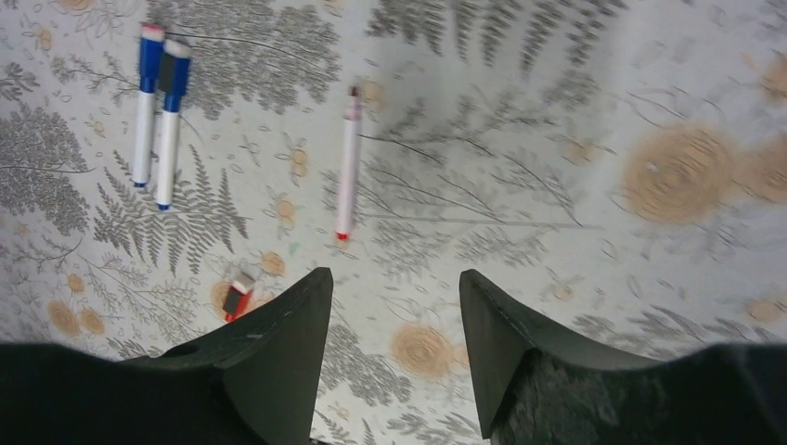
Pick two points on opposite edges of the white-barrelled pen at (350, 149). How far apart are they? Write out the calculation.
Actual size ~ 8.7 cm
Opposite edges: (343, 239), (356, 87)
Size in the image = sqrt((356 - 343)**2 + (239 - 87)**2) = 153 px
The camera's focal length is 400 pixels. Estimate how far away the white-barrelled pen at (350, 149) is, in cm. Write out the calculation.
Distance from the camera = focal length * actual size / size in the image = 400 * 8.7 / 153 = 22.7 cm
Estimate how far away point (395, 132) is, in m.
0.217
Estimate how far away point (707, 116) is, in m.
0.171
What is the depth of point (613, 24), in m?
0.171
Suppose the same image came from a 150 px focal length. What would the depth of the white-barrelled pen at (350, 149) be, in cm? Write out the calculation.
Distance from the camera = focal length * actual size / size in the image = 150 * 8.7 / 153 = 8.5 cm
